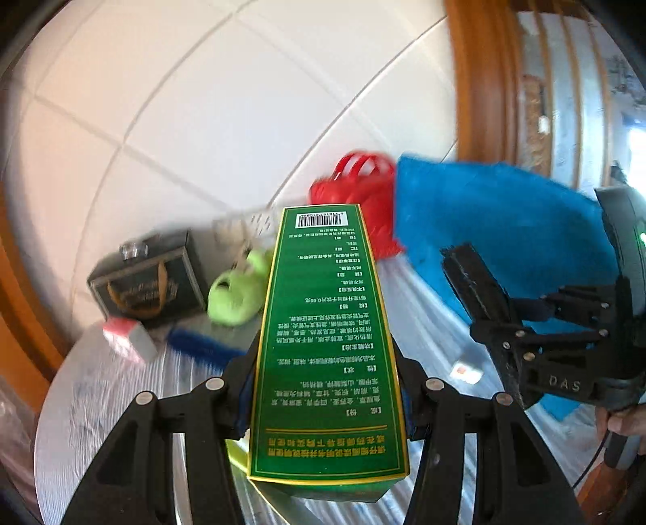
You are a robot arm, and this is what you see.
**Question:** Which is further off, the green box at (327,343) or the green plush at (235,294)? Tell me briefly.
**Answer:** The farther one is the green plush.

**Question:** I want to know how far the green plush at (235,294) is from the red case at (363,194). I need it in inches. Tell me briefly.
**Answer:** It's about 14.1 in.

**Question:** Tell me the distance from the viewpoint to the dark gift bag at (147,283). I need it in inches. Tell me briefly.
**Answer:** 17.4 in from the camera.

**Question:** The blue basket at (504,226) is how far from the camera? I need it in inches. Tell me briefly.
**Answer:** That's 10.5 in.

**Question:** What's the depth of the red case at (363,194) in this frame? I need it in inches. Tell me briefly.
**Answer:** I'd say 21.7 in.

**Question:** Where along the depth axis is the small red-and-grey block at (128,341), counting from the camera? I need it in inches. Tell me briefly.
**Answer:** Looks like 14.1 in.

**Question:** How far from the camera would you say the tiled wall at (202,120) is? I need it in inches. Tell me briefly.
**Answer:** I'd say 17.5 in.

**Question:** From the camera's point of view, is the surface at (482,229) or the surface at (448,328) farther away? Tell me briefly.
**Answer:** The surface at (448,328), it's more distant.

